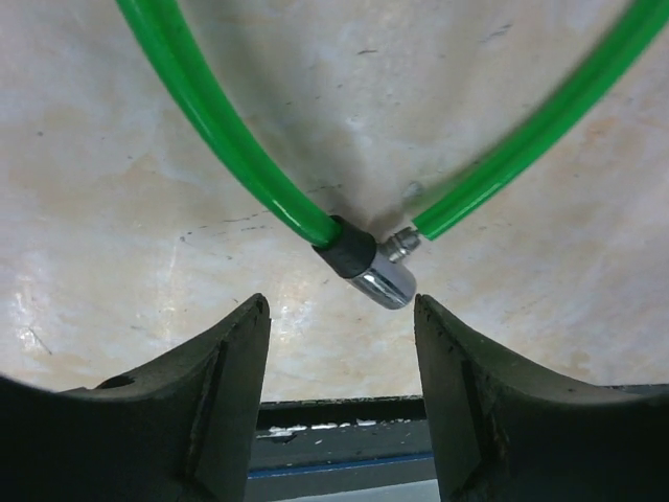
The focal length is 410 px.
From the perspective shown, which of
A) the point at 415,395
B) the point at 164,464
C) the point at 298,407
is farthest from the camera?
the point at 415,395

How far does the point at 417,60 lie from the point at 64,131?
0.387 feet

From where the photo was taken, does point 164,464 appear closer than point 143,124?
Yes

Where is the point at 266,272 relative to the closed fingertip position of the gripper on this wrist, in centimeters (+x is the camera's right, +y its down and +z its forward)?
(-3.5, -1.0, 3.8)

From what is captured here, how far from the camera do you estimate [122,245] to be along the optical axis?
0.528 feet

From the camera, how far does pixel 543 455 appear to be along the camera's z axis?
2.23 inches

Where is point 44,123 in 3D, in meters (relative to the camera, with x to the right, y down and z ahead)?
(-0.092, -0.040, 0.126)

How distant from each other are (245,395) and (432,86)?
120mm

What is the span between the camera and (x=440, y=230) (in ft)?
0.570

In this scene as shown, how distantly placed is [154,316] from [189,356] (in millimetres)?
114

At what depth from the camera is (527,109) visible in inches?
6.34

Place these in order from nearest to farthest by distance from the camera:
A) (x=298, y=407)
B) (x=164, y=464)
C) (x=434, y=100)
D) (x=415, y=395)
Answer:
(x=164, y=464) → (x=434, y=100) → (x=298, y=407) → (x=415, y=395)

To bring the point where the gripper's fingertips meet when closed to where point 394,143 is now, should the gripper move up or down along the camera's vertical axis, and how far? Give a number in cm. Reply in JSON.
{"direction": "up", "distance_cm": 6.1}

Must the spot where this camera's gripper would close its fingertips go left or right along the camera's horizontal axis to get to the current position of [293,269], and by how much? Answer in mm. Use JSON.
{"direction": "left", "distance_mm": 23}

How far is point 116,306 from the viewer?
18.1cm

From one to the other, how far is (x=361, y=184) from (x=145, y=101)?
83mm

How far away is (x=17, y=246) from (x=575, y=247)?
262 mm

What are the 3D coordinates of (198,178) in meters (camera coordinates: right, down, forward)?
(-0.052, -0.027, 0.150)

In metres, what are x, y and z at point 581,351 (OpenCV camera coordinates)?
(0.186, 0.077, 0.312)

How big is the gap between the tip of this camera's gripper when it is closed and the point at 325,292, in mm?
56

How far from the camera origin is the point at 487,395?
0.073 m

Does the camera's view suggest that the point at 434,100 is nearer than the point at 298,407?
Yes

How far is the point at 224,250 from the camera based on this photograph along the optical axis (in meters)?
0.174

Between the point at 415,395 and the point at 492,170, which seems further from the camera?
the point at 415,395

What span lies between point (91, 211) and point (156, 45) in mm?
75

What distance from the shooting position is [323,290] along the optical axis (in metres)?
0.203

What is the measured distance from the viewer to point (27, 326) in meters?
0.178
